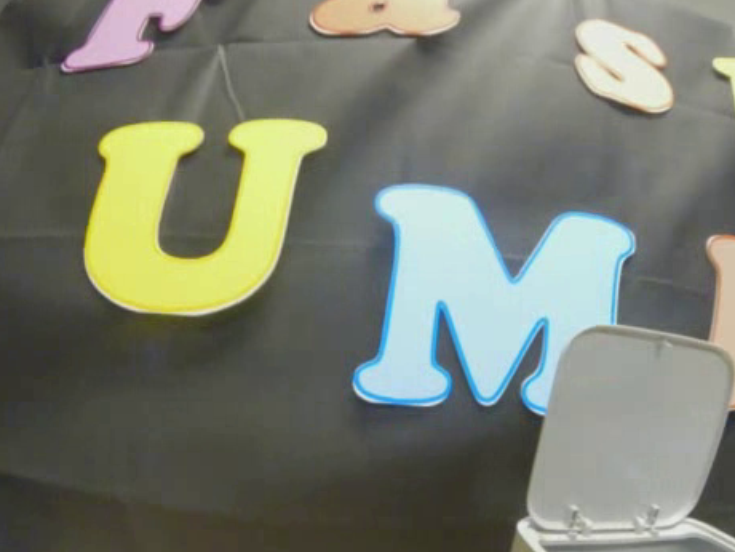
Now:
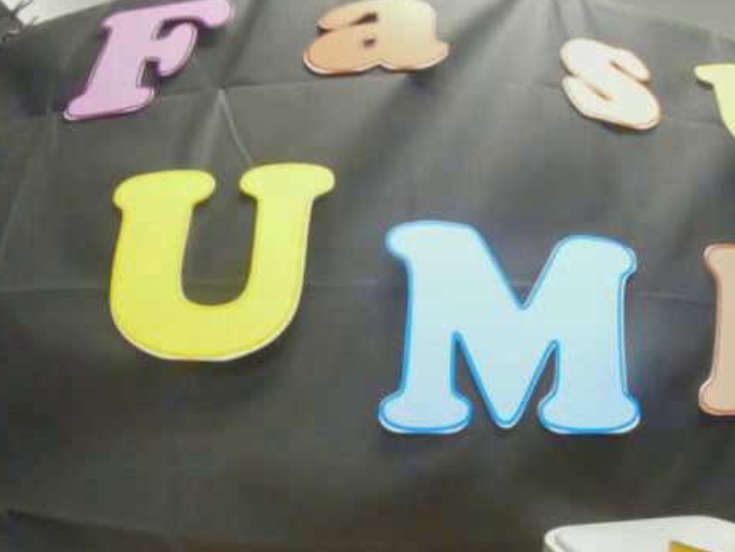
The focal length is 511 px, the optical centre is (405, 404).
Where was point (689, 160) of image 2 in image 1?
[698, 149]
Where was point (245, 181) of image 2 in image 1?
[234, 134]
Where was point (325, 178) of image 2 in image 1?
[317, 136]
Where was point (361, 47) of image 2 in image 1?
[370, 11]
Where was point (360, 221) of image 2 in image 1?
[351, 182]
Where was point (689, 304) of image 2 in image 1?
[686, 293]
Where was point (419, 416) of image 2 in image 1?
[396, 387]
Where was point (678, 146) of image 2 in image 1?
[688, 133]
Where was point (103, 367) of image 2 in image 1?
[73, 319]
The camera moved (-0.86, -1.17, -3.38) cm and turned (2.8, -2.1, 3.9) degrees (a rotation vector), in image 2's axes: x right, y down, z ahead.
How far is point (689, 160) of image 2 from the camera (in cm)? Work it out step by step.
Same point in image 1: (698, 149)
Lens distortion: too large to triangulate
Depth by eye ≈ 75.5 cm
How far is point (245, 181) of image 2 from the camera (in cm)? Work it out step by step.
Same point in image 1: (234, 134)
Lens distortion: too large to triangulate
Depth by eye ≈ 69.4 cm
